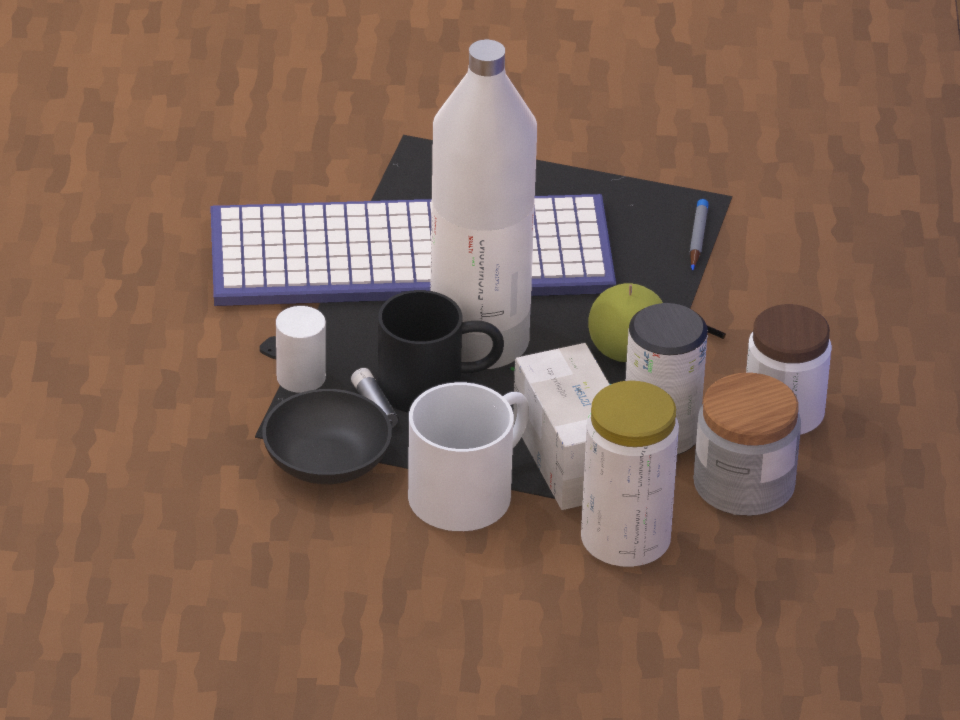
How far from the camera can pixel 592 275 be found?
11.377ft

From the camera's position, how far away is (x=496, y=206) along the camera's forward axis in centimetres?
327.4

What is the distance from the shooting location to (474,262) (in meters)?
3.31

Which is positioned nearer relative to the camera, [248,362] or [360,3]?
[248,362]

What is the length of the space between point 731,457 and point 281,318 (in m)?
0.42

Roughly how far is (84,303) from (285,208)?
21.0 centimetres

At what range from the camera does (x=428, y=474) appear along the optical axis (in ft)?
10.51

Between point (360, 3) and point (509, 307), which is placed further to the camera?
point (360, 3)

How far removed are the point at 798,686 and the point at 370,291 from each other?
0.59 metres

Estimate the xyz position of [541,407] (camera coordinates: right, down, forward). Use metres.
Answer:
(0.051, 0.040, 3.248)

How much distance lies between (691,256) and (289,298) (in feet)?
1.20

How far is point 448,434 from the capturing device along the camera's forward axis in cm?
327.2

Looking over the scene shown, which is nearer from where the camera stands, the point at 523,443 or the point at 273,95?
the point at 523,443

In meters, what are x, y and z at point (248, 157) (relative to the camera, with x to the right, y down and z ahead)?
(-0.215, -0.188, 3.616)

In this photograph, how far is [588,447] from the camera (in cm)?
314.8

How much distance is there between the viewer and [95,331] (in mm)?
3421

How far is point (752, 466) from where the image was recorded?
321.3 centimetres

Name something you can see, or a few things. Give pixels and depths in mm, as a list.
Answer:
- bottle [485, 204]: 3271 mm
- keyboard [385, 250]: 3486 mm
